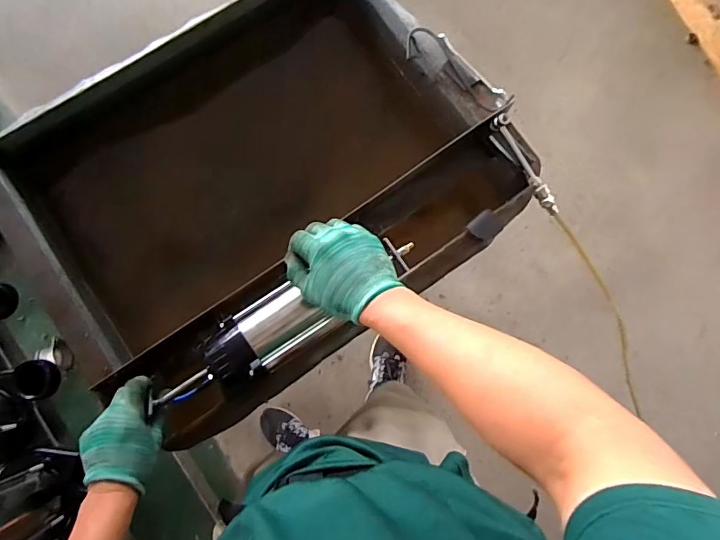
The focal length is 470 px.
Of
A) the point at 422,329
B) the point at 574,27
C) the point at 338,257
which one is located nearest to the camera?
the point at 422,329

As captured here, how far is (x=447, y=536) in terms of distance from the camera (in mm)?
311

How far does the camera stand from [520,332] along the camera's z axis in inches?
60.85

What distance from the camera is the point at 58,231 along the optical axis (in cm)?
75.1

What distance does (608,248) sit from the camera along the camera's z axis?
1.606 metres

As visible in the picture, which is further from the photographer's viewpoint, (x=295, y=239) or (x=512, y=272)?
(x=512, y=272)

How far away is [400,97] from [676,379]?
4.304ft

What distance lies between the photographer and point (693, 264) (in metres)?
1.639

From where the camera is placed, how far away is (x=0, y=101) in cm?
156.8

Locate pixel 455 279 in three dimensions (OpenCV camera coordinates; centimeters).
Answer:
(28.5, 3.1, 150.8)

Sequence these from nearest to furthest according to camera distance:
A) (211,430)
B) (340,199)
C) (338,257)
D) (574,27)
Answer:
(338,257) → (211,430) → (340,199) → (574,27)

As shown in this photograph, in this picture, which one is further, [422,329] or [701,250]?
[701,250]

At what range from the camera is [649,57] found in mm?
1793

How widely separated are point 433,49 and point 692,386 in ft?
4.676

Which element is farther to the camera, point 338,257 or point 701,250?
point 701,250

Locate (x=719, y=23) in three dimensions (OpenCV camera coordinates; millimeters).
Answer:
(1156, -807, 1715)

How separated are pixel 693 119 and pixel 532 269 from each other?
833mm

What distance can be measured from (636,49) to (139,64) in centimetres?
171.4

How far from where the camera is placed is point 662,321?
164.8cm

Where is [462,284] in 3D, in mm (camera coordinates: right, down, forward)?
(302, 45, 1494)

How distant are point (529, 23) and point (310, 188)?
45.16 inches

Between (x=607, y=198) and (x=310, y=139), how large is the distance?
3.369 feet

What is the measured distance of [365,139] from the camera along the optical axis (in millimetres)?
1027
